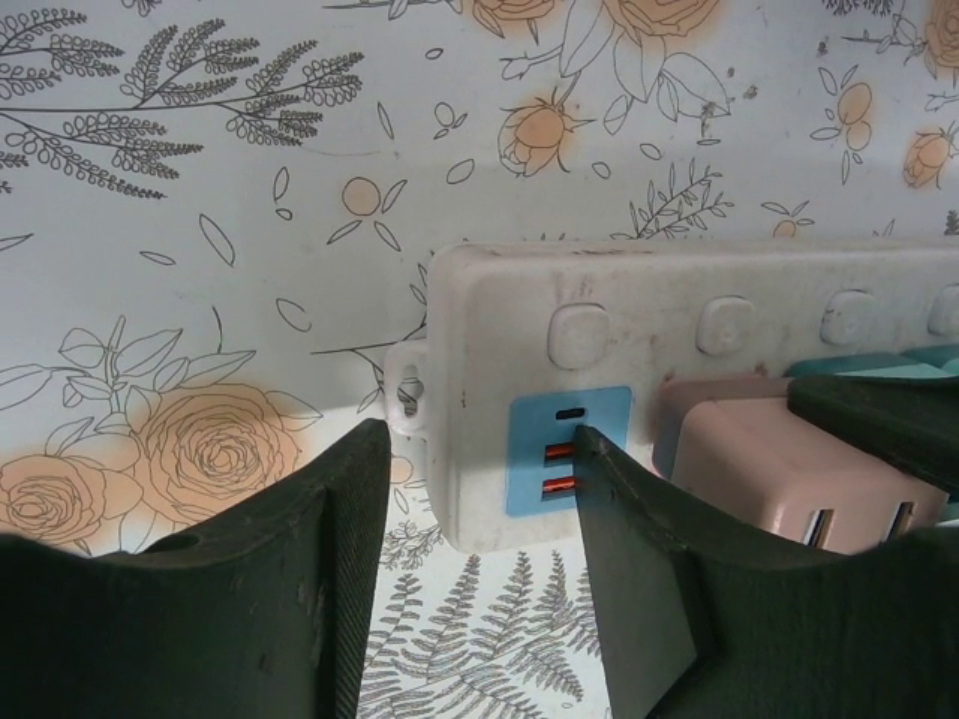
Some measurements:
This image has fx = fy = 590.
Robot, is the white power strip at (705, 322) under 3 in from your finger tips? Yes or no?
yes
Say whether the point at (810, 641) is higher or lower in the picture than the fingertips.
lower
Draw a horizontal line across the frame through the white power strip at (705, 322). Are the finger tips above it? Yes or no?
no
